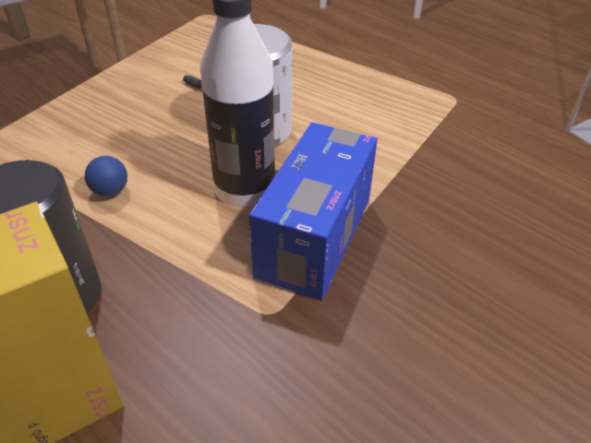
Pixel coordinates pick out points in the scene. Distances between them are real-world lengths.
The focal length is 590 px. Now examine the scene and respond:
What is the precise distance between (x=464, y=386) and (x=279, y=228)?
0.180m

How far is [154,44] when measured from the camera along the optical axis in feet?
2.589

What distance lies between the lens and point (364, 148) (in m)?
0.508

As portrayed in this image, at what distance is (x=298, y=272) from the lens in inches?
18.60

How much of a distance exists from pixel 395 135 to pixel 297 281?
24.8cm

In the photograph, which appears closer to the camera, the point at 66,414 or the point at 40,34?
the point at 66,414

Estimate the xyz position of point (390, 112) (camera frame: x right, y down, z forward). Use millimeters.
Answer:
(110, -127, 682)

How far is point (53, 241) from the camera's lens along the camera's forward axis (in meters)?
0.323

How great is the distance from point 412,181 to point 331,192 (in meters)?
0.157

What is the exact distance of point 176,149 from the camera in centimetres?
62.9

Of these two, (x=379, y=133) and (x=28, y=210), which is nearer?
(x=28, y=210)

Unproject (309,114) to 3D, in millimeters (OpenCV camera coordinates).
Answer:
(17, -123, 676)

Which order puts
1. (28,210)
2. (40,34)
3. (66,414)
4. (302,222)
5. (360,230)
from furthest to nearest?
(40,34)
(360,230)
(302,222)
(66,414)
(28,210)

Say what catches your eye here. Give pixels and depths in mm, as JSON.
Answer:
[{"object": "ball", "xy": [105, 176], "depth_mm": 546}, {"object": "box", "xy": [312, 209], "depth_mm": 452}, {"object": "bottle", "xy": [238, 105], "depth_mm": 484}]

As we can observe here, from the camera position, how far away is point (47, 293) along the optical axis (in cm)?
31.3

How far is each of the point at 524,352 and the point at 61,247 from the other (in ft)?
1.166

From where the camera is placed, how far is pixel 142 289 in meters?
0.493

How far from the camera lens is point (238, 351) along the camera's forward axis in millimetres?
451
